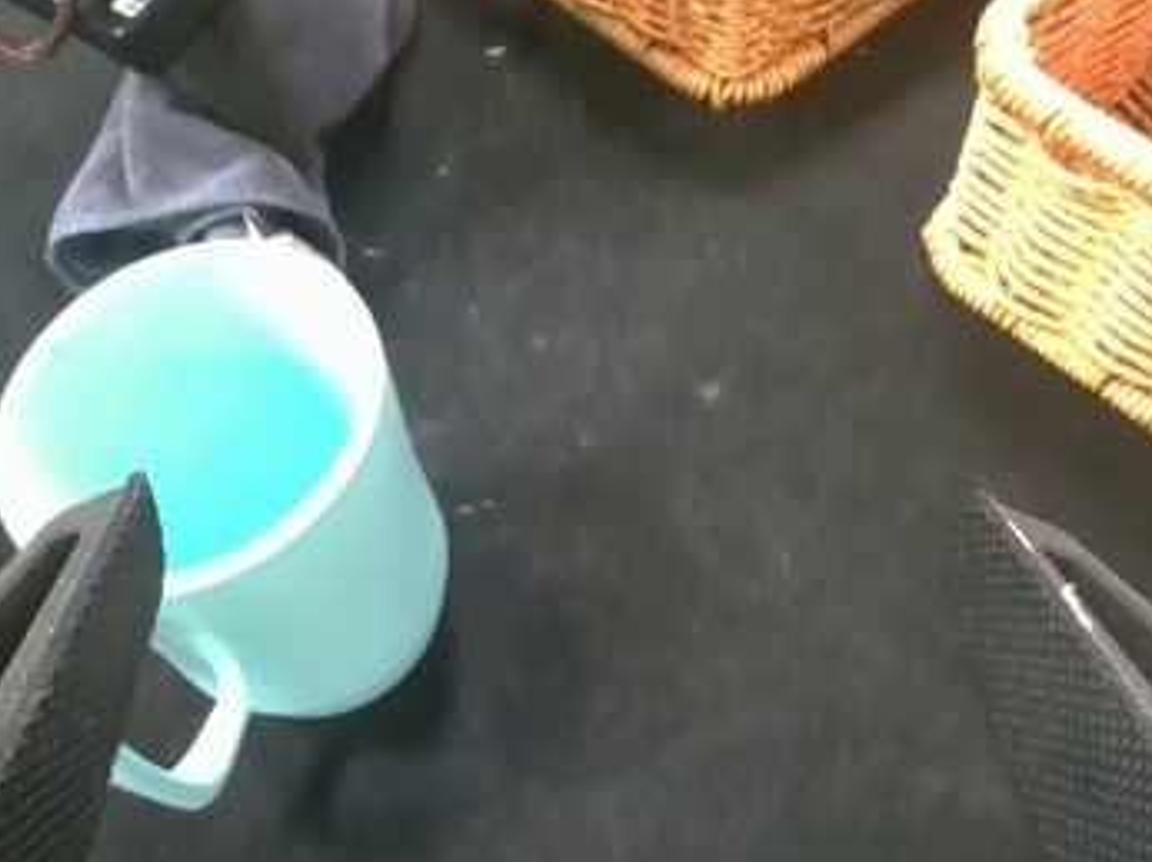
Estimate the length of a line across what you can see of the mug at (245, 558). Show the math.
True span: about 10.5 cm
Edges: (124, 272), (312, 713)
Apparent span = sqrt((312 - 124)^2 + (713 - 272)^2) = 479 px
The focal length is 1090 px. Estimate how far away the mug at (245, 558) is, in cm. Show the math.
Depth = focal length * true span / apparent span = 1090 * 10.5 / 479 = 23.9 cm
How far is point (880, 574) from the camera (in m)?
0.262
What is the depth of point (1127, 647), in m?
0.095
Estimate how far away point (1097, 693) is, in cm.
9.2
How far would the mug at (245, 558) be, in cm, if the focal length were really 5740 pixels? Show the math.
Depth = focal length * true span / apparent span = 5740 * 10.5 / 479 = 125.8 cm
